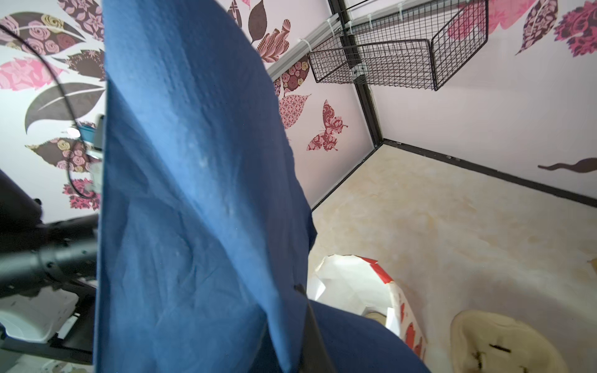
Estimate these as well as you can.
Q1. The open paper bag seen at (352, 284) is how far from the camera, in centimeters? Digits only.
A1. 38.9

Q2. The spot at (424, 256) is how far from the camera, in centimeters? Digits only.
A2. 50.2

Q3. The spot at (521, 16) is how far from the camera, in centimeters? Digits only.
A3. 36.8

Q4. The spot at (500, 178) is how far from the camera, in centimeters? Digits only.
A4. 54.2

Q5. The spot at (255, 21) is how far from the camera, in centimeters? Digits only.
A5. 54.6

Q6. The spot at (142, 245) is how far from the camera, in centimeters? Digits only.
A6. 7.8

